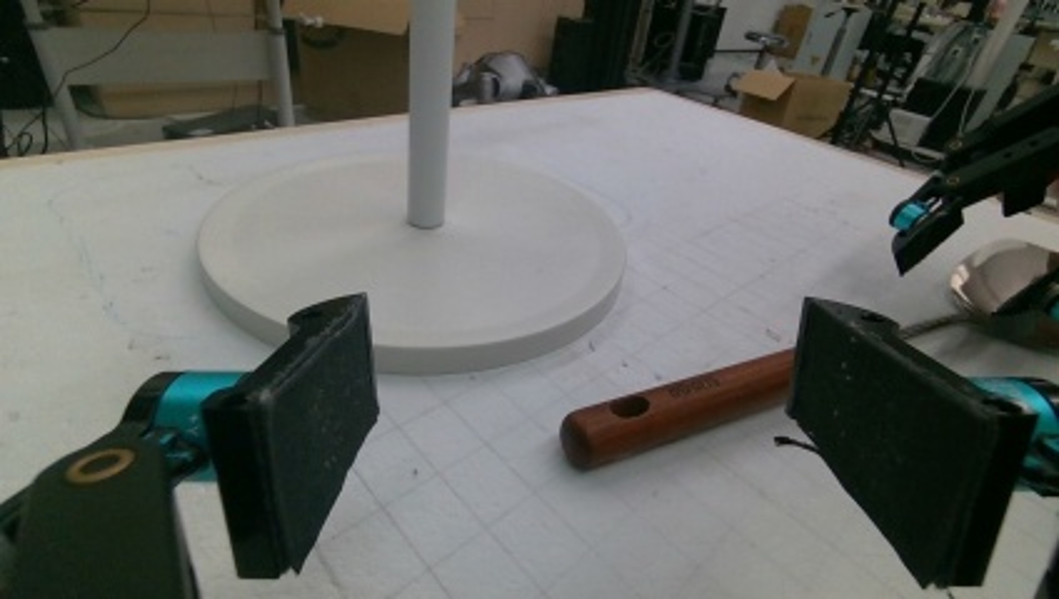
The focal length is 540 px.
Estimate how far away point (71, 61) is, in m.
1.469
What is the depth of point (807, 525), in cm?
17.2
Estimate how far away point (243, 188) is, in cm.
29.2
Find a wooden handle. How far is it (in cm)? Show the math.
Pixel: (640, 420)
Opposite edges: (673, 384), (690, 433)
Size in the image = √((690 - 673)² + (433 - 384)²) = 52 px
Actual size ≈ 1.8 cm
Depth = focal length · actual size / size in the image = 540 · 1.8 / 52 = 18.7 cm
